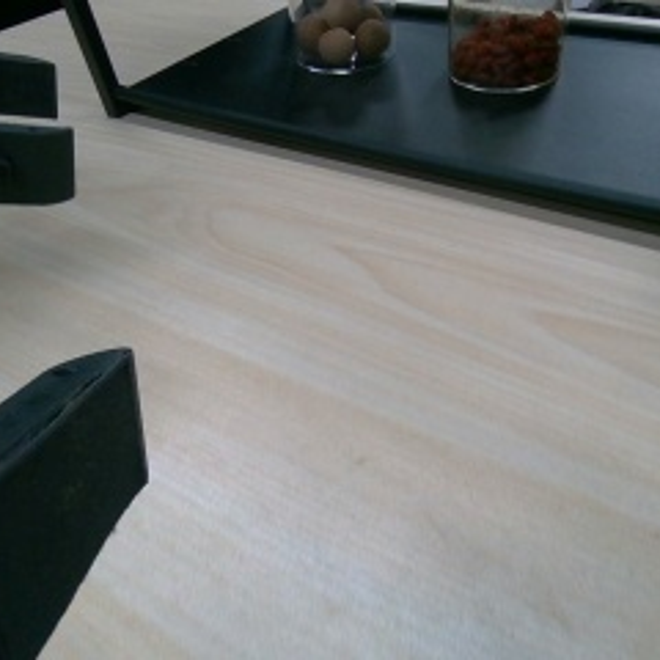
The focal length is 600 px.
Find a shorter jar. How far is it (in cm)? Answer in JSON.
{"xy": [507, 34], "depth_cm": 30.9}
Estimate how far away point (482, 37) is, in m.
0.316
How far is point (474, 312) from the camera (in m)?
0.216
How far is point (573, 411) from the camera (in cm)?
18.1
